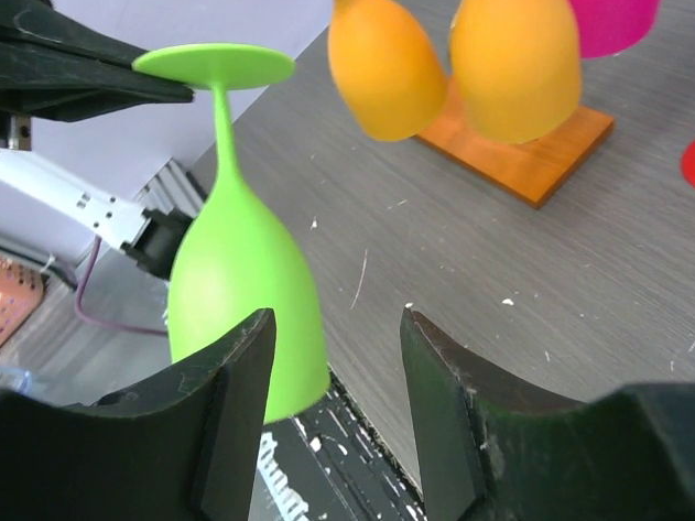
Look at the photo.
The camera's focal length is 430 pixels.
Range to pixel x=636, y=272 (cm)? The camera is 40.0 cm from pixel x=636, y=272.
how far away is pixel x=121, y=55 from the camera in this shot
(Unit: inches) Pixel x=121, y=55 sits about 7.3 in away.
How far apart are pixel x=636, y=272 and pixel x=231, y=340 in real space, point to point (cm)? Somewhere around 41.6 cm.
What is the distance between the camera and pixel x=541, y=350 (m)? I'd estimate 0.410 m.
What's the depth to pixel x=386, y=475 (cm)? I'd estimate 42.7 cm.
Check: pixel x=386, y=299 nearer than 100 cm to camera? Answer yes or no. Yes.
